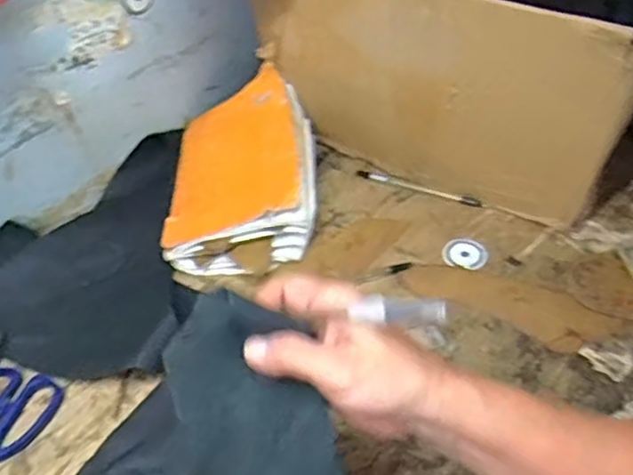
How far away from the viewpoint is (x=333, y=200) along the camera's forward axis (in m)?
0.712

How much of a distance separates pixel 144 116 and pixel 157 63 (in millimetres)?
58

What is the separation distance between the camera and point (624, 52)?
495 millimetres

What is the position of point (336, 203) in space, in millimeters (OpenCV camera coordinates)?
(21, -36, 709)

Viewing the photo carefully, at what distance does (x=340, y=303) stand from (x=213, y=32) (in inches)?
19.00

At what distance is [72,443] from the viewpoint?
1.774 ft

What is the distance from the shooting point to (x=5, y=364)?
23.46 inches

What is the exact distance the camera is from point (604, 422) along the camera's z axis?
1.156 feet

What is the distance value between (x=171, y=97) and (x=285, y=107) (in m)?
0.148

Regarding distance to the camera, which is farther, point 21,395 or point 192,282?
point 192,282

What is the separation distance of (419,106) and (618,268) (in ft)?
0.773

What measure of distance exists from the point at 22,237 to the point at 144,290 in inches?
5.56

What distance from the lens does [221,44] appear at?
757 millimetres

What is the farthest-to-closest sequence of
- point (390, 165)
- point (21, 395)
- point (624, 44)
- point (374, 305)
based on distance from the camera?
point (390, 165), point (21, 395), point (624, 44), point (374, 305)

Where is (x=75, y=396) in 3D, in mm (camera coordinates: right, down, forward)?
(-205, 135, 572)

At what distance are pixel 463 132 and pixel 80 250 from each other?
15.37 inches

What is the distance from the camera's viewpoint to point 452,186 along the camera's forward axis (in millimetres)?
689

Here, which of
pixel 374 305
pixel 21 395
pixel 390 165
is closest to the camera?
pixel 374 305

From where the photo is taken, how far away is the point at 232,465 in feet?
1.169

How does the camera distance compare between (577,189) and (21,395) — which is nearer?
(21,395)

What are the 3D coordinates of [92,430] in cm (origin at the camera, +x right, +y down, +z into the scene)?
(-18.2, 15.6, 54.8)

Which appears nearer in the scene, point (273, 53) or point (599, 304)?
point (599, 304)

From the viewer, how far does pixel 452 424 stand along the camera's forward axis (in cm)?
35.4
